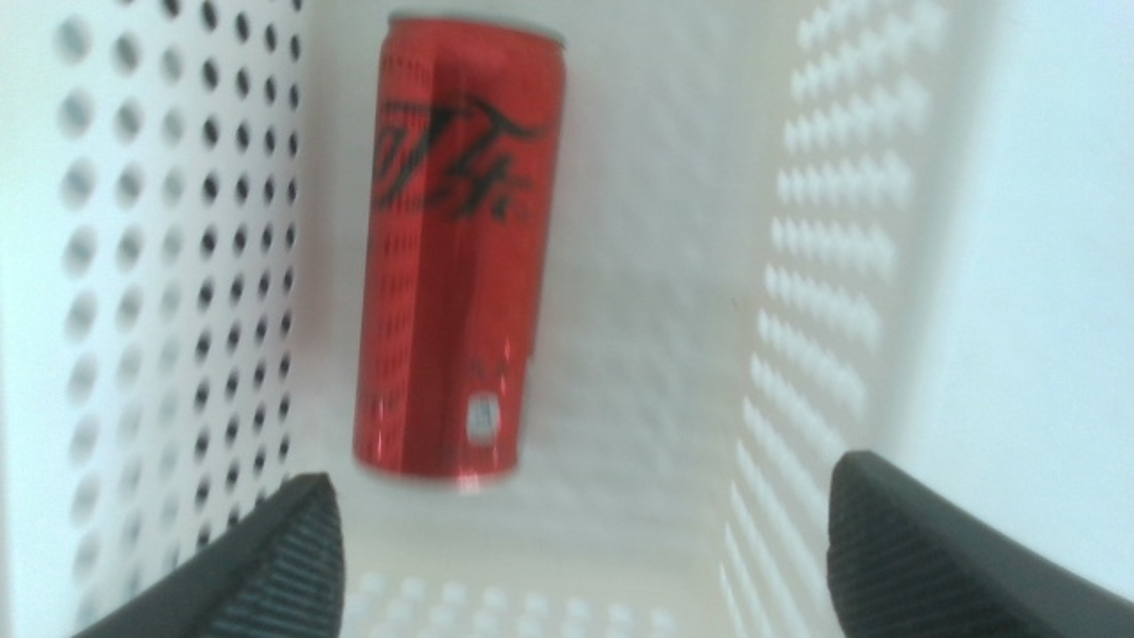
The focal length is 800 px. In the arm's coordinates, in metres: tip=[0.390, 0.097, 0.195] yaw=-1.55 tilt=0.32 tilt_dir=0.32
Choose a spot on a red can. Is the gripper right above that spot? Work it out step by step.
Red can: pixel (447, 250)
Going straight down, the gripper lands at: (628, 373)
Offset right in the image ≈ -0.045 m
Offset up in the image ≈ 0.042 m
Image right, in the arm's axes = (cos(yaw), sin(yaw)) = (cos(-1.55), sin(-1.55)) = (0.021, -1.000)
Image up, in the arm's axes = (-sin(yaw), cos(yaw)) = (1.000, 0.021)
Move = offset right × image right + offset up × image up = -0.045 × (0.021, -1.000) + 0.042 × (1.000, 0.021) = (0.041, 0.046) m
New position = tip + move = (0.390, 0.097) + (0.041, 0.046) = (0.431, 0.143) m
Length of the move = √(0.041² + 0.046²) = 0.062 m
Lined up (within 0.02 m)? 0.062 ≥ 0.02, so no
